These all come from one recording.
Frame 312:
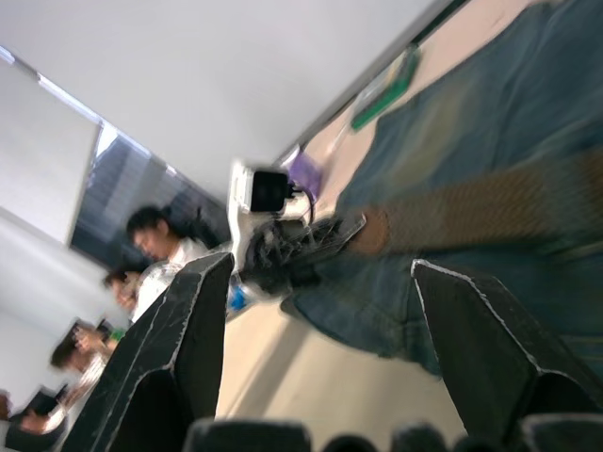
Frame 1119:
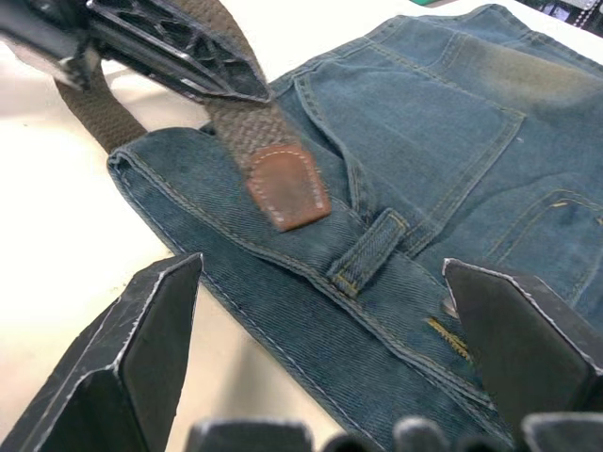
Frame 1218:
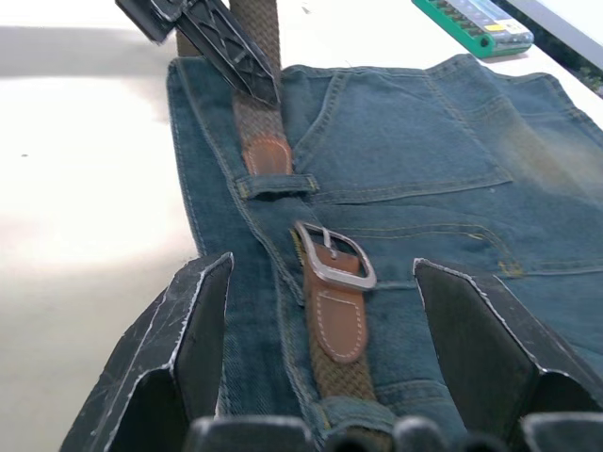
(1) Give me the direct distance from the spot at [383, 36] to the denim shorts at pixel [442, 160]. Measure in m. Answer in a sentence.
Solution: The 3D distance between the spot at [383, 36] and the denim shorts at pixel [442, 160] comes to 0.207 metres.
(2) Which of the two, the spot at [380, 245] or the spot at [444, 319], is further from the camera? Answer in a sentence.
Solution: Between the spot at [444, 319] and the spot at [380, 245], the one that lies farther from the camera is the spot at [380, 245].
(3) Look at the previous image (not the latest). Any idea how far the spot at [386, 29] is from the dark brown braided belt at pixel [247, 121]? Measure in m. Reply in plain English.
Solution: Straight-line distance, the spot at [386, 29] to the dark brown braided belt at pixel [247, 121]: 0.255 metres.
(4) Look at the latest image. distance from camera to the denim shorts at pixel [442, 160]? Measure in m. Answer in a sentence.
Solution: The denim shorts at pixel [442, 160] sit 0.300 metres from the camera.
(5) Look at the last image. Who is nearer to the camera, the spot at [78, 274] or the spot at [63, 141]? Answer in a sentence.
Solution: Looking at the spot at [78, 274] and the spot at [63, 141], the camera sits closer to the spot at [78, 274].
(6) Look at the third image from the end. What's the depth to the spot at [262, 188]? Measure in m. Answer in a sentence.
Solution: By my estimate, the spot at [262, 188] is 0.311 metres from the camera.
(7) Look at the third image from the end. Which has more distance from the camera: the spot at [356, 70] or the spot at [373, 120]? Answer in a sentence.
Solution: Between the spot at [356, 70] and the spot at [373, 120], the one that lies farther from the camera is the spot at [356, 70].
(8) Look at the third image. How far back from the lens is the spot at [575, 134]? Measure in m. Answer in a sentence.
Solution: The spot at [575, 134] has a depth from the camera of 0.390 metres.
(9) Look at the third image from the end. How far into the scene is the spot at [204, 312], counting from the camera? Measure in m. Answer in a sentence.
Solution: The spot at [204, 312] appears at a camera distance of 0.075 metres.
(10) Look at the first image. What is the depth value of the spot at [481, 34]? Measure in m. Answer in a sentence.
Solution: The depth of the spot at [481, 34] is 0.467 metres.
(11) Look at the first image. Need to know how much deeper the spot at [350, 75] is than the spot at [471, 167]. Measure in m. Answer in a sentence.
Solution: The depth of the spot at [350, 75] exceeds that of the spot at [471, 167] by 0.608 metres.
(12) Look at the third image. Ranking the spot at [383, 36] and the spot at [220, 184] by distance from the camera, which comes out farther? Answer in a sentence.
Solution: When the spot at [383, 36] and the spot at [220, 184] are compared by camera distance, the farther is the spot at [383, 36].
